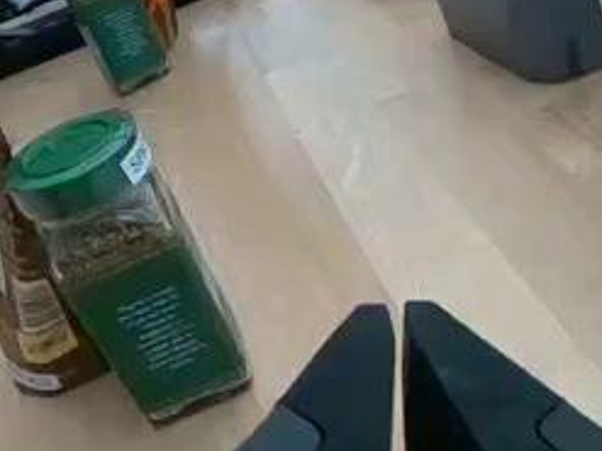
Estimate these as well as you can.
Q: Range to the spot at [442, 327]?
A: About 95 mm from the camera.
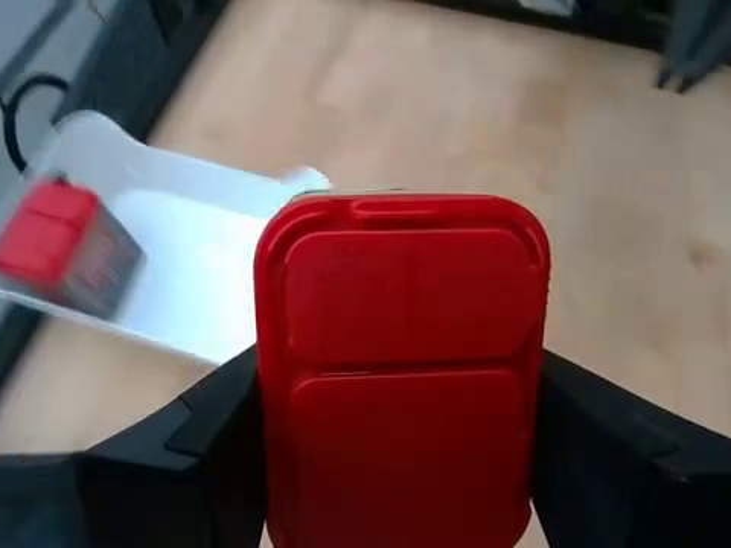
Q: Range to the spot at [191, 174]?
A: About 364 mm from the camera.
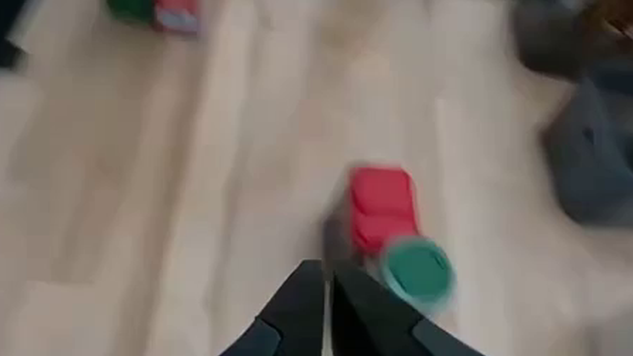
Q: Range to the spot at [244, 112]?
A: About 431 mm from the camera.
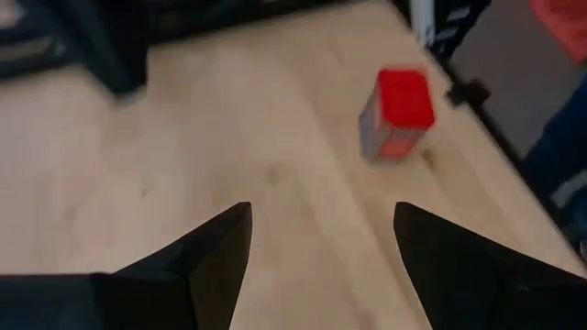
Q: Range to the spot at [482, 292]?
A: About 63 mm from the camera.
